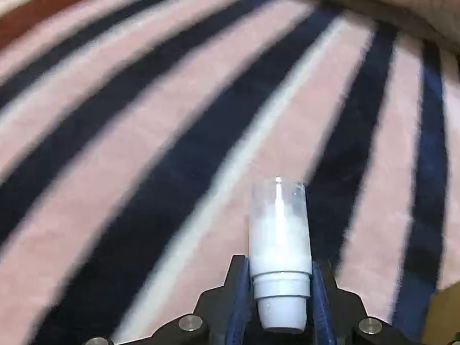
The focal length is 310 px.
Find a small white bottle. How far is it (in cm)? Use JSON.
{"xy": [279, 254], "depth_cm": 10.9}
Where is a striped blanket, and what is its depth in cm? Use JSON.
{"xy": [79, 120], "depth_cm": 14.4}
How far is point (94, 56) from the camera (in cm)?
17.2
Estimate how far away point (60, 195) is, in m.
0.121
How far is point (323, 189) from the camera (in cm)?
16.7
